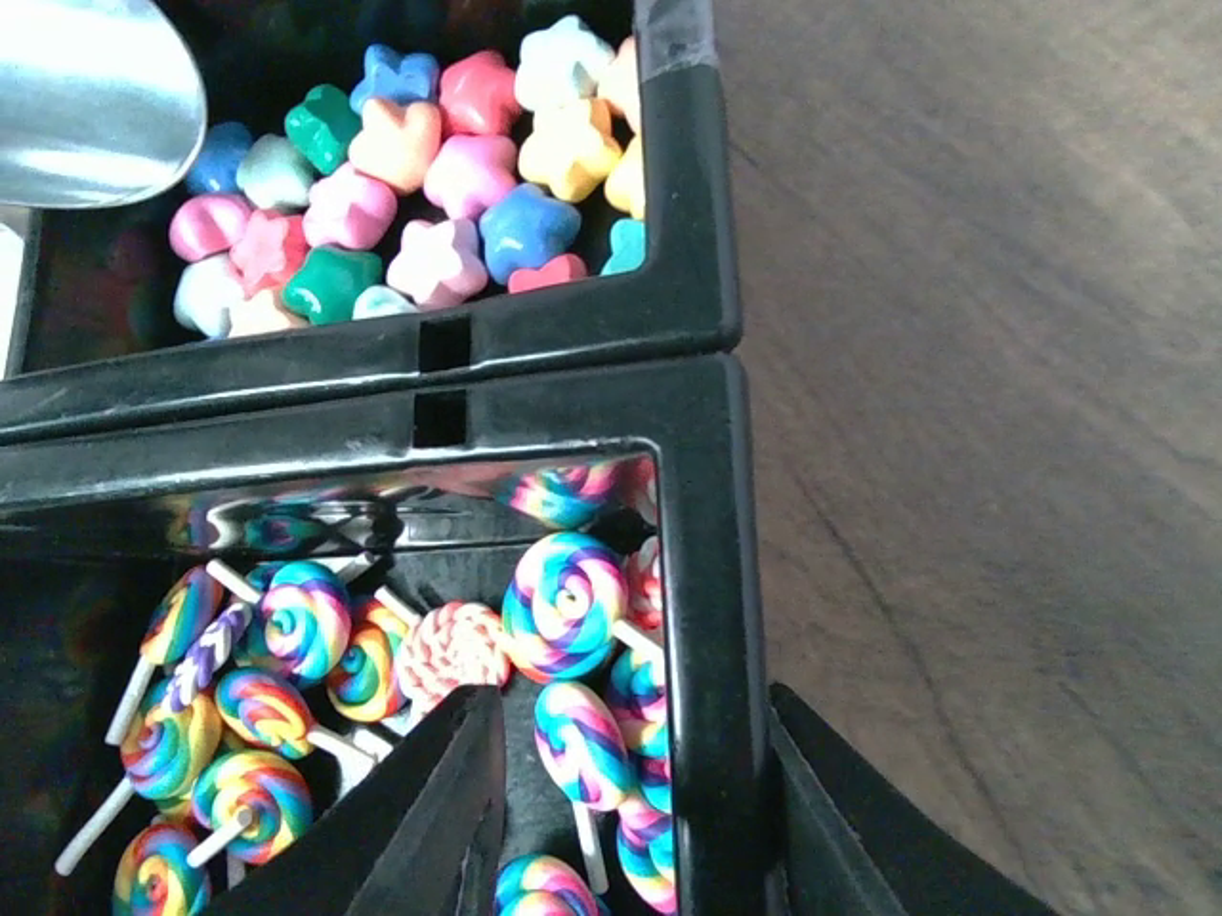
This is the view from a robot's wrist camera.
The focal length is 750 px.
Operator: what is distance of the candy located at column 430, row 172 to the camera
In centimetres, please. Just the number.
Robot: 17.0
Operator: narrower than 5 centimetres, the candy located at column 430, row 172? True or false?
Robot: true
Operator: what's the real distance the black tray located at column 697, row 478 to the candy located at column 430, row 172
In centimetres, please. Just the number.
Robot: 12.3
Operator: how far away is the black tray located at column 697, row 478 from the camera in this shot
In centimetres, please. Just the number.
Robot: 7.9
